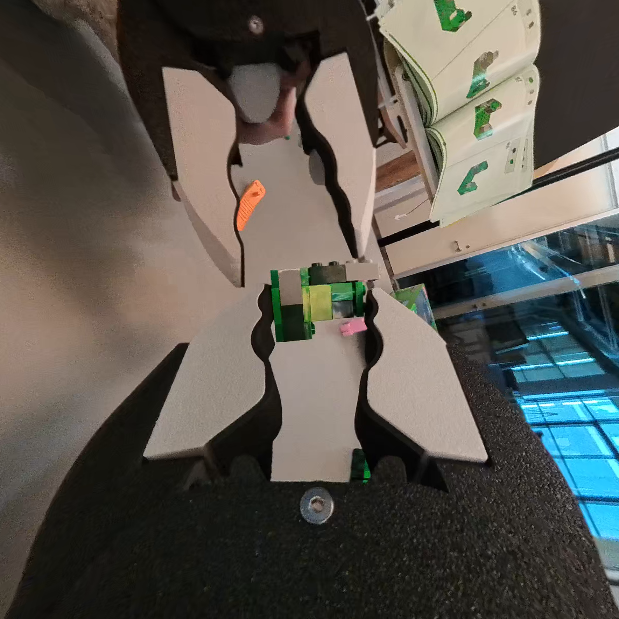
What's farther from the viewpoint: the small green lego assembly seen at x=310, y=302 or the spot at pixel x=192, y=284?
The spot at pixel x=192, y=284
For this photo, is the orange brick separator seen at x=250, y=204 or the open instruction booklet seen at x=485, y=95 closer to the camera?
The orange brick separator
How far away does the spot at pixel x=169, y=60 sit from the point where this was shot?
11.2 cm
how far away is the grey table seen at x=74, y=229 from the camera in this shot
15.5 cm
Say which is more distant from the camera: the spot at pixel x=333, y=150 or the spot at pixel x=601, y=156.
The spot at pixel x=601, y=156
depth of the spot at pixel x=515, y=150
47.8 cm
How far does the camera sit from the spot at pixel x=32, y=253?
13.8 cm
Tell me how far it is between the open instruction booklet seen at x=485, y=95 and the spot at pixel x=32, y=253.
57.2 cm
